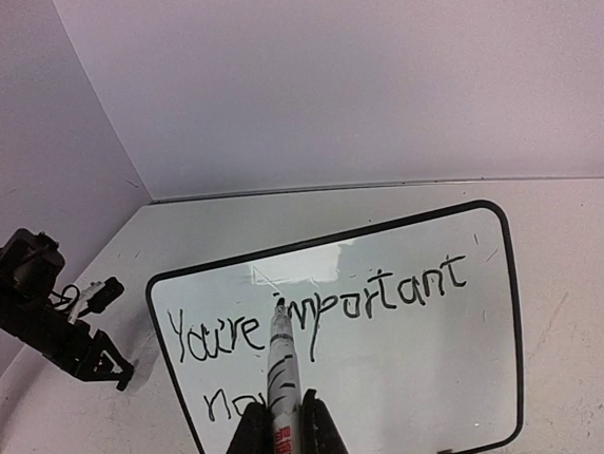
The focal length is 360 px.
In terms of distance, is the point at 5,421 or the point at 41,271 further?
the point at 5,421

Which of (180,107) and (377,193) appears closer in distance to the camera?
(377,193)

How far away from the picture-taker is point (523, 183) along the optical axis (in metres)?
0.544

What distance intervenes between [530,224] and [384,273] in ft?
1.175

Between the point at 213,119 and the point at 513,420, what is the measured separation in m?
0.741

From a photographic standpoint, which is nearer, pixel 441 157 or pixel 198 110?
pixel 441 157

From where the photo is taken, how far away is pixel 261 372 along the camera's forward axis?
27.8 centimetres

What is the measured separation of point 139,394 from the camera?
16.89 inches

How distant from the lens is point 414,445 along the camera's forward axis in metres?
0.260

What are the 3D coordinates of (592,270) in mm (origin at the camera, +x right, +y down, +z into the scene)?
(384, 54, 369)

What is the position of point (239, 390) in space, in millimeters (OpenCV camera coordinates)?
(-52, 139, 284)

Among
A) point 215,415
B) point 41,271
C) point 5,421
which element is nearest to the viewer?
point 215,415

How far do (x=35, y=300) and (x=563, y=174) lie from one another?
83.9cm

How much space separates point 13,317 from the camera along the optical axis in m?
0.313

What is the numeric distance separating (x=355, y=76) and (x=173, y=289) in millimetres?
477

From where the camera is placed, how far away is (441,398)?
0.832 ft

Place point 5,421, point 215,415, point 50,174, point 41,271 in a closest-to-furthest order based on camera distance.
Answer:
point 215,415 → point 41,271 → point 5,421 → point 50,174

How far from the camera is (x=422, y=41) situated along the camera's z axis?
1.663 feet

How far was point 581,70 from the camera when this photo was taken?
0.424 metres

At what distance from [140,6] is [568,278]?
88.1cm

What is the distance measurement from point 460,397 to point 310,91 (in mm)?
554

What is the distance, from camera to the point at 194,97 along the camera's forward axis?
2.376 feet

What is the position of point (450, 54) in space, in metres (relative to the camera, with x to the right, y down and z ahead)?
(0.240, -0.275, 0.503)
